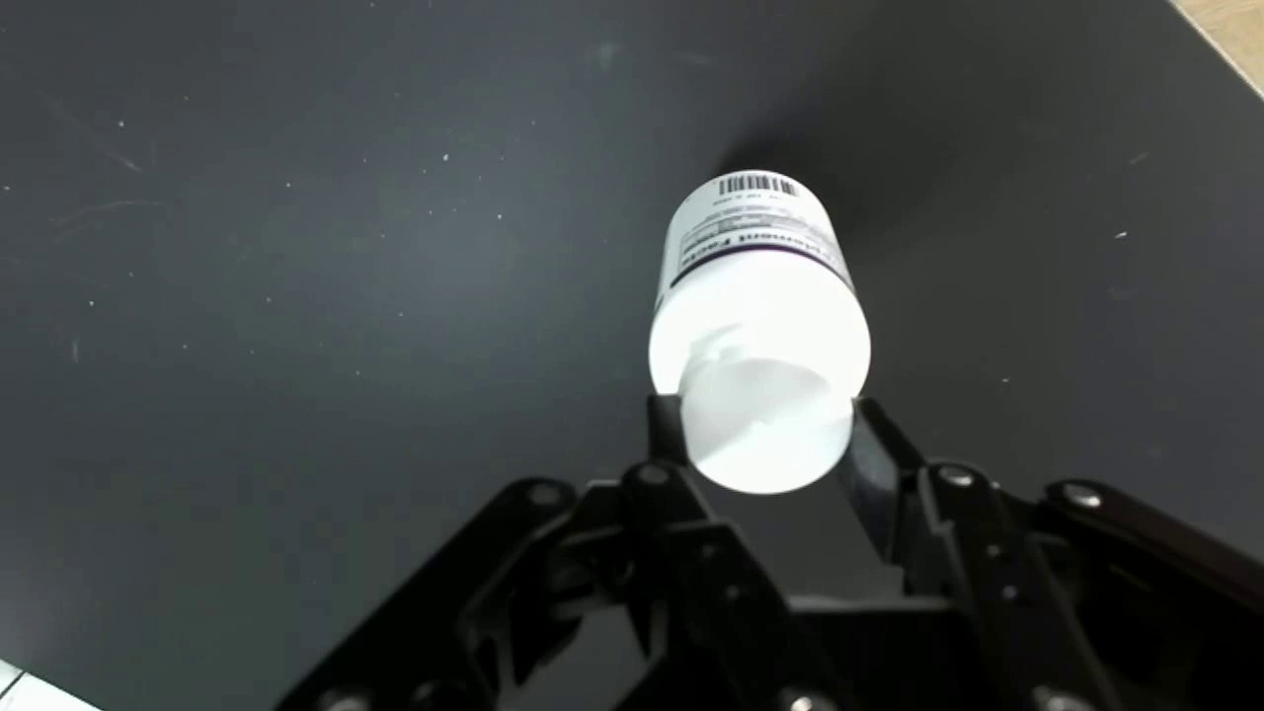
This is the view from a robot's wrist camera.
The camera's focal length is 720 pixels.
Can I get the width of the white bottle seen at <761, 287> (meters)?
roughly 0.052 meters

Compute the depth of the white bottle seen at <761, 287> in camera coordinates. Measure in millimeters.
Close to 164 millimeters.

